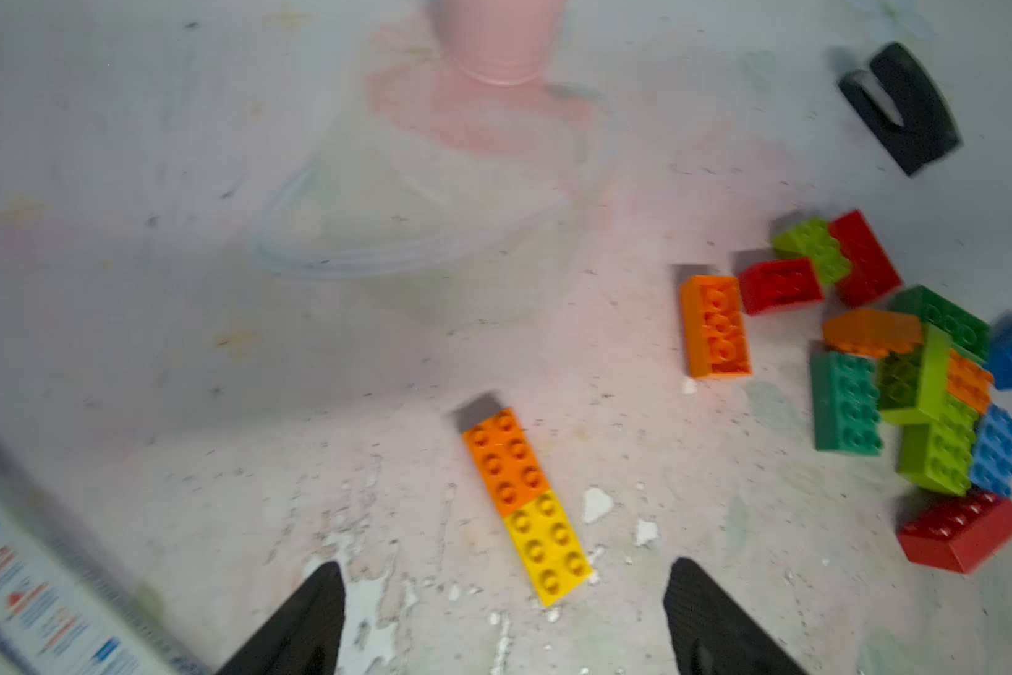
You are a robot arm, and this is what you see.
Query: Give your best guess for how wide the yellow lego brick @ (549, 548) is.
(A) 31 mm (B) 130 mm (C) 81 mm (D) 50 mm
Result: A
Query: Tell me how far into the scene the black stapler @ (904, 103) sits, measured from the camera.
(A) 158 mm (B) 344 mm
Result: B
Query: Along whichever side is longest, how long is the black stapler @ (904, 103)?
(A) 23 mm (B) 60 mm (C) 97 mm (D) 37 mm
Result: C
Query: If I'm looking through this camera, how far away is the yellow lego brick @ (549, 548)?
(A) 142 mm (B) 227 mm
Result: B
